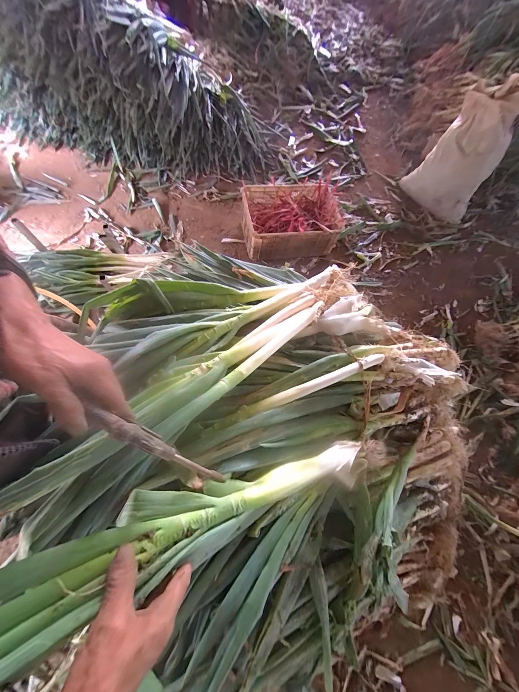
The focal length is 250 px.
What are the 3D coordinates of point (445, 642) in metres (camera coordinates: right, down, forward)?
(0.811, 1.290, 1.096)

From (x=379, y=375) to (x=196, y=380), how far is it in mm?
425

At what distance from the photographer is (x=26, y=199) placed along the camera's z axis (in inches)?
63.37

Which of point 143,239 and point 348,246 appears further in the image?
point 348,246

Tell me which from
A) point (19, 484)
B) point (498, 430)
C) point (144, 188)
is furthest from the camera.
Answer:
point (144, 188)

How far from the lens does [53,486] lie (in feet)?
1.086

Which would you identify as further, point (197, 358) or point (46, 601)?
point (197, 358)

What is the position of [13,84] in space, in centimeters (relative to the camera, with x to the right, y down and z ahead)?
(-146.4, -156.0, 151.7)

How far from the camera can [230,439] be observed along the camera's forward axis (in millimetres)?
479

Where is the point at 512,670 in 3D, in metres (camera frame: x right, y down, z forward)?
(1.108, 1.423, 1.101)

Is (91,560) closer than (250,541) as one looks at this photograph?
Yes

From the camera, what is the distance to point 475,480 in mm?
1341

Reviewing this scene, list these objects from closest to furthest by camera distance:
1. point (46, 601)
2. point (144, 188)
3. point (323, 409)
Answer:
point (46, 601) → point (323, 409) → point (144, 188)

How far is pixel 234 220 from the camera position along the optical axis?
1754 mm

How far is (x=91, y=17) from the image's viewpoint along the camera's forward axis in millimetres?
1291

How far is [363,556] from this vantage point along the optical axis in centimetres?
47.0

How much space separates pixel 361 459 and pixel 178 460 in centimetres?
36.5

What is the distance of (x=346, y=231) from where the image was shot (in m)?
1.786

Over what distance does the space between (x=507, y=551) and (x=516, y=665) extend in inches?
17.19

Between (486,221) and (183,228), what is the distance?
2.398 meters

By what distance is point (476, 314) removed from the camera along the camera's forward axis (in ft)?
5.465

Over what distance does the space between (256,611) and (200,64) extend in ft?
8.768

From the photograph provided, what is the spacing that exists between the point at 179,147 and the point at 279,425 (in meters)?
2.002
